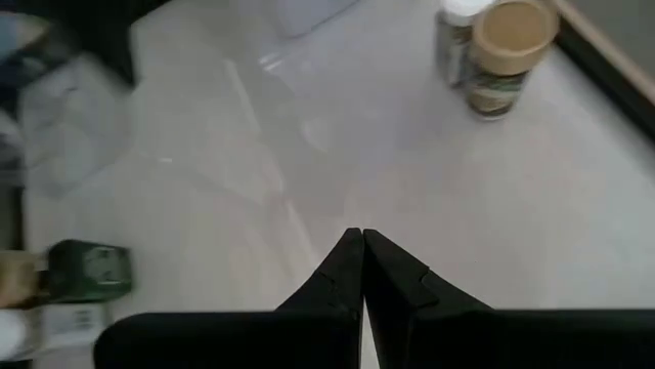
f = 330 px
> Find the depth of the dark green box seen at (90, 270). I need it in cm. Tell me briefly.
Depth: 34.8cm.
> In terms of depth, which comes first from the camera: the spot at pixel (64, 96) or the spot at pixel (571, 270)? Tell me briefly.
The spot at pixel (571, 270), I think.
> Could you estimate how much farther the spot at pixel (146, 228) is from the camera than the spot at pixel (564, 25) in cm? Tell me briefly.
Just about 6.5cm.
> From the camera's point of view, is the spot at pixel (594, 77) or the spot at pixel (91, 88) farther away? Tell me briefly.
I think the spot at pixel (91, 88).
